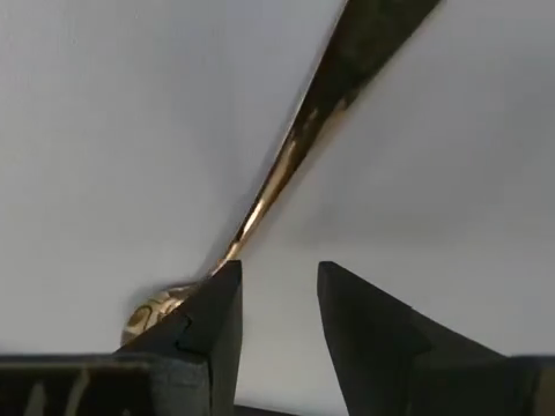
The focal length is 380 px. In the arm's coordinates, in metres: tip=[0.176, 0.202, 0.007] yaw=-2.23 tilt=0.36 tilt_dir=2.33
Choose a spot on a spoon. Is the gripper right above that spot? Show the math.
Spoon: pixel (293, 150)
Going straight down, the gripper lands at: (282, 233)
Gap right in the picture ~ 0.000 m
Gap up in the picture ~ 0.032 m
Picture right, in the arm's axes = (cos(yaw), sin(yaw)) = (cos(-2.23), sin(-2.23)) = (-0.612, -0.790)
Picture up, in the arm's axes = (-sin(yaw), cos(yaw)) = (0.790, -0.612)
Move = gap right * picture right + gap up * picture up = 0.000 * (-0.612, -0.790) + 0.032 * (0.790, -0.612) = (0.025, -0.020) m
New position = tip + move = (0.176, 0.202) + (0.025, -0.020) = (0.201, 0.182) m
Distance to move = sqrt(0.025**2 + (-0.020)**2) = 0.032 m
Lined up (within 0.02 m)? 0.032 >= 0.02, so no
